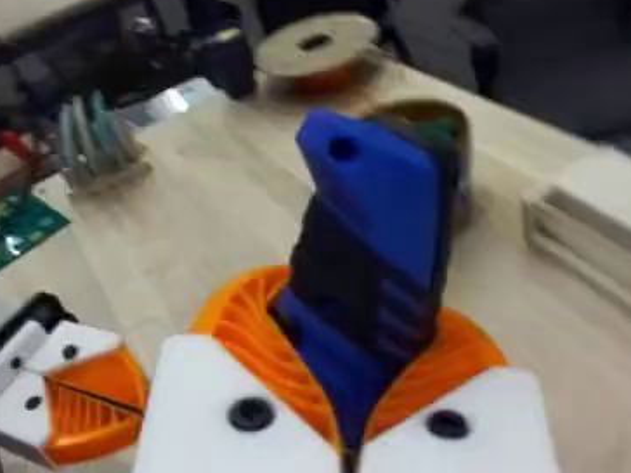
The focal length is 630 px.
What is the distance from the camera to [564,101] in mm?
1541

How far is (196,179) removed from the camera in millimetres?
889

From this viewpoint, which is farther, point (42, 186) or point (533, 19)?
point (533, 19)

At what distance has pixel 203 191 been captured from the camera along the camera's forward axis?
2.821ft

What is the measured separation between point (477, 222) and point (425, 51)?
95.02 inches

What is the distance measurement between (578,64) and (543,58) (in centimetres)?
10.2

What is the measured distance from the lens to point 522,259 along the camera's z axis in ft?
2.036

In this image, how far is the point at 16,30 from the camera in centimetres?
221.2

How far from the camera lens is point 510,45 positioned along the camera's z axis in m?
1.774

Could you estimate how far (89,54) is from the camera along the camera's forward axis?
117.08 inches

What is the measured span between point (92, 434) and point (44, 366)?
0.203 ft

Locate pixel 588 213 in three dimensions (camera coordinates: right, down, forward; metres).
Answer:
(0.252, -0.021, 0.579)

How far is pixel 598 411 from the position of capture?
48.0 centimetres

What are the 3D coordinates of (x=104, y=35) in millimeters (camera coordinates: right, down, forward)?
(-964, -922, 2948)

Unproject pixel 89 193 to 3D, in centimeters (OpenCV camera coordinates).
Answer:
(-32.9, -6.3, 93.3)

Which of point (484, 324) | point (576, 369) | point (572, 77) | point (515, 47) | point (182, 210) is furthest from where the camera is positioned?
point (515, 47)

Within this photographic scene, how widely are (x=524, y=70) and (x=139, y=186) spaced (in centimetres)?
118.2

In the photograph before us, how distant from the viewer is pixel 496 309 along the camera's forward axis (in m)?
0.581

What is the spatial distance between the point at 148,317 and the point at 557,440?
429mm

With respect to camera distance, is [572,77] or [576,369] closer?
[576,369]

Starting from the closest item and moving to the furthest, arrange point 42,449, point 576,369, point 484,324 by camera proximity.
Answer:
point 42,449 → point 576,369 → point 484,324

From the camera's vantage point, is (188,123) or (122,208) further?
(188,123)

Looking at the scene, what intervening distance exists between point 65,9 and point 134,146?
1586mm
